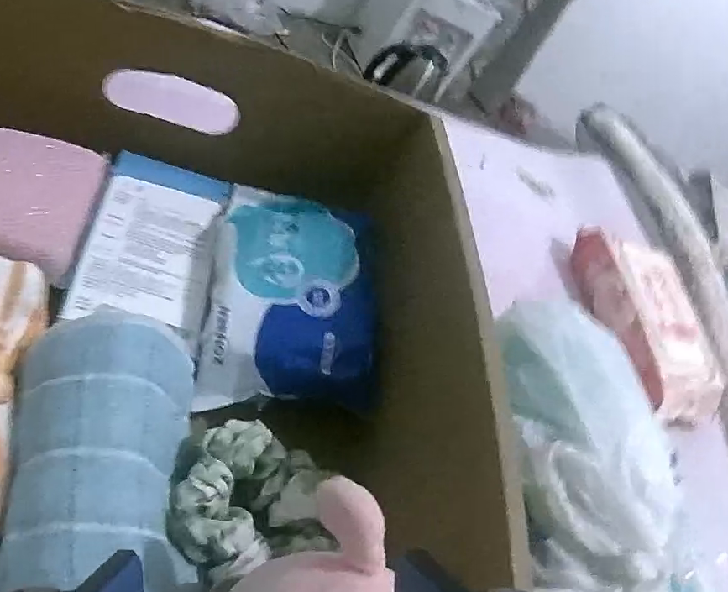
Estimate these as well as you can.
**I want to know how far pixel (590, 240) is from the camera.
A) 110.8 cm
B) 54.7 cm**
B

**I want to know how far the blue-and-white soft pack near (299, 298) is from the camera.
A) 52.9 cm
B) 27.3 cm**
B

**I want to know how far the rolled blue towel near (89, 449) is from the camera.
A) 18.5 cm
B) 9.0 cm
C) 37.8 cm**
A

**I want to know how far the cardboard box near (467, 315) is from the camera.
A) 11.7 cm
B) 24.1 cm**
B

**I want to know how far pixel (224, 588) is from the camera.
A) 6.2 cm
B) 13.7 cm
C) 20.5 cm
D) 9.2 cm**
C

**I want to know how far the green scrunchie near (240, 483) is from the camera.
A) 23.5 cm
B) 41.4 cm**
A

